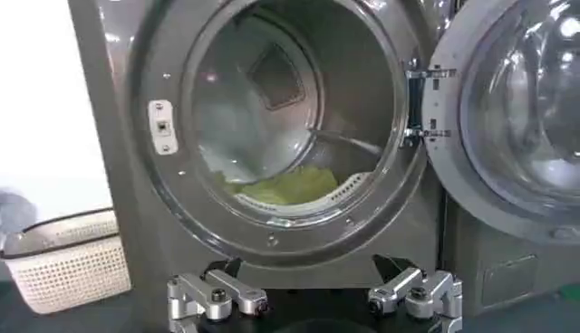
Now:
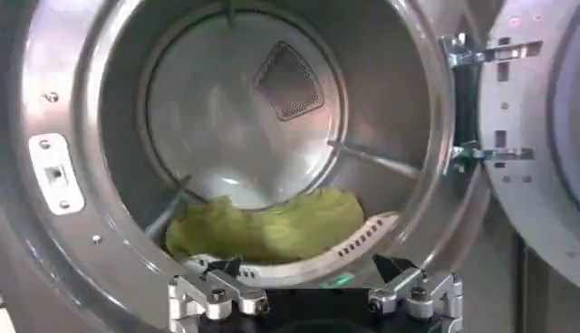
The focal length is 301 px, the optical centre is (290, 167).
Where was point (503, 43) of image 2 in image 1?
[437, 68]
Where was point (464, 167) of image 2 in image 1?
[412, 143]
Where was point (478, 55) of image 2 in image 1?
[423, 73]
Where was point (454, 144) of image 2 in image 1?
[407, 127]
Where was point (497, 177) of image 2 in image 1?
[431, 147]
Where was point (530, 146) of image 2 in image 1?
[449, 128]
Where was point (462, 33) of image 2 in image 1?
[415, 59]
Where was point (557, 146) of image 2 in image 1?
[462, 129]
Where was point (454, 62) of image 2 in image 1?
[409, 76]
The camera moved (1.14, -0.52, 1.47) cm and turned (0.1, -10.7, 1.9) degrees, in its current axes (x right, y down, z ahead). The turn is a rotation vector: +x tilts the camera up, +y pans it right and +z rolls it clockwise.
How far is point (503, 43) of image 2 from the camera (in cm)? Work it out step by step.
In image 1: (437, 68)
Lens distortion: small
With the camera's turn undone = (437, 68) rotated by (-0.1, 10.7, -1.9) degrees = (510, 50)
Disparity in x = 510 − 503 = 7 px, too small to triangulate
Depth ≈ 2.8 cm
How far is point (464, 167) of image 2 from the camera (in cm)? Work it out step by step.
In image 1: (412, 143)
Lens distortion: small
With the camera's turn undone = (412, 143) rotated by (-0.1, 10.7, -1.9) degrees = (483, 136)
Disparity in y = 136 − 167 = -31 px
Pixels from centre = 136 − 167 = -31 px
Depth = (focal length × move down − pixels from centre × move ahead) ÷ disparity = (301 × (-0.52) − (-31) × 1.47) ÷ (-31) = (-156.52 − (-45.57)) ÷ (-31) = -110.95 ÷ (-31) = 3.6 cm
